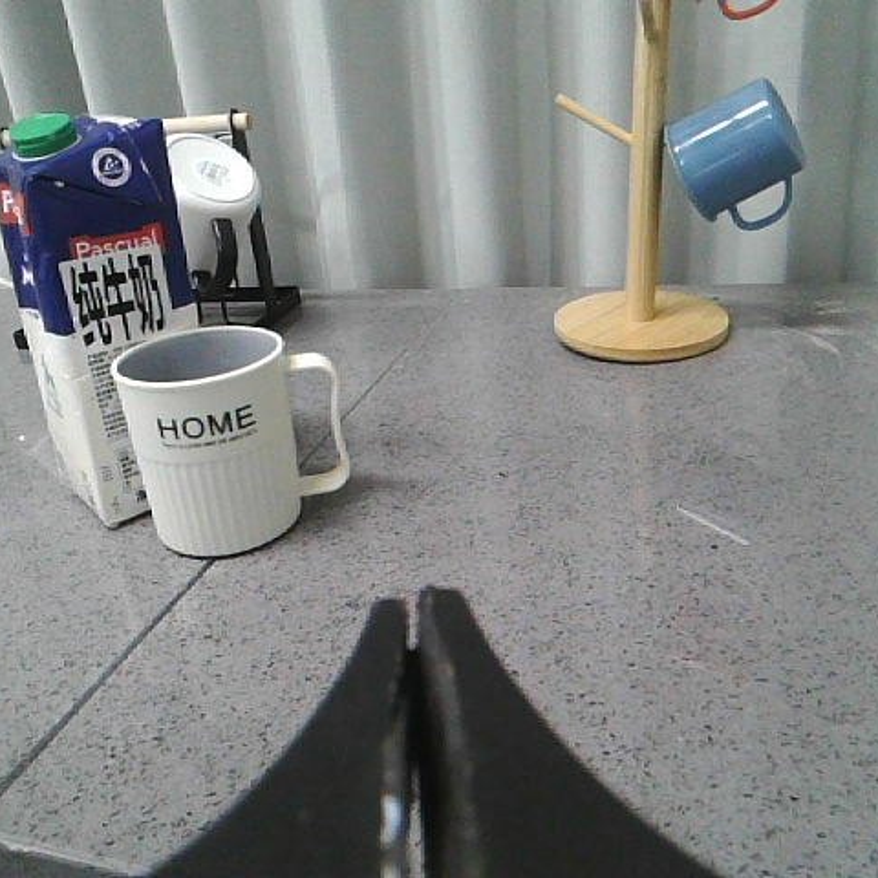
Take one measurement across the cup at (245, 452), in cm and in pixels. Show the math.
Actual size ~ 11.4 cm
Endpoints: (212, 328), (269, 540)
Apparent size = sqrt((269 - 212)**2 + (540 - 328)**2) = 220 px
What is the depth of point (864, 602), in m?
0.373
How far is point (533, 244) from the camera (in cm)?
83.6
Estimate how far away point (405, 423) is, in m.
0.580
